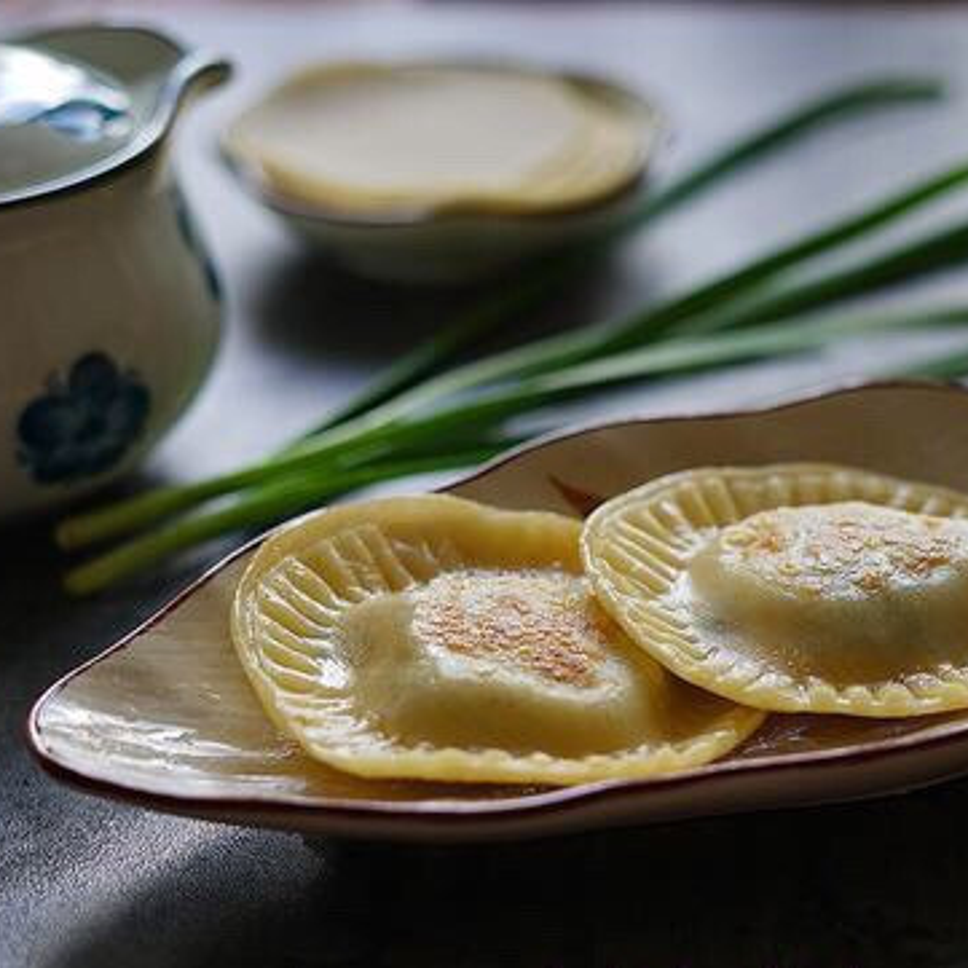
(1) Which sits further from the lens, the green onion stalk at x=690, y=355 or the golden dumpling at x=459, y=652? Use a full sentence.
Solution: When the golden dumpling at x=459, y=652 and the green onion stalk at x=690, y=355 are compared by camera distance, the farther is the green onion stalk.
(2) How long is the golden dumpling at x=459, y=652 in reality, in cm? A rough figure will do. Use a full sentence.
Solution: The longest measurement of the golden dumpling at x=459, y=652 is around 8 centimetres.
(3) Straight-line distance, the pan-fried dumpling at x=845, y=588 to the golden dumpling at x=459, y=652, in cm? A rough figure will do. Use a full sentence.
Solution: The pan-fried dumpling at x=845, y=588 and the golden dumpling at x=459, y=652 sit about 6 centimetres from each other.
